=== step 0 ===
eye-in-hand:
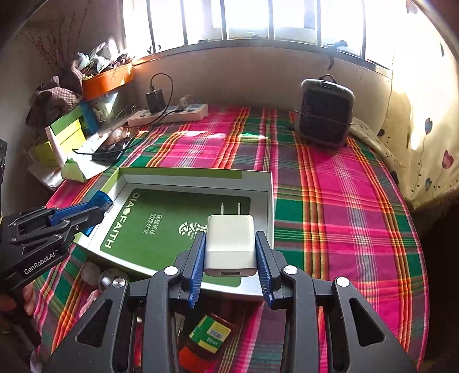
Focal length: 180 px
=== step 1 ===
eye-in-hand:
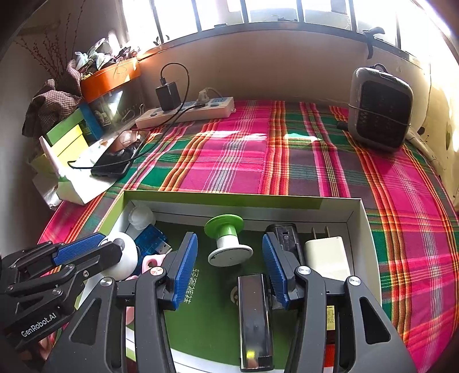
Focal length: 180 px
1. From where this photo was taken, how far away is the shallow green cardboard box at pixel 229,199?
Roughly 5.9 inches.
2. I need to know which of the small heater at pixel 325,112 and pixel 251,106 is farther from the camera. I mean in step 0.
Pixel 251,106.
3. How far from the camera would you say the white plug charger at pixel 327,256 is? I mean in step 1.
Roughly 4.3 inches.
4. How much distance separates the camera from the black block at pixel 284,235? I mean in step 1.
Roughly 5.0 inches.
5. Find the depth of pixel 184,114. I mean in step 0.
Roughly 16.7 inches.
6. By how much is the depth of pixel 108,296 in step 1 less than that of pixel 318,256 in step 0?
4.5 inches.
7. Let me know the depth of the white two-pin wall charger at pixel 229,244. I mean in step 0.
Roughly 4.3 inches.
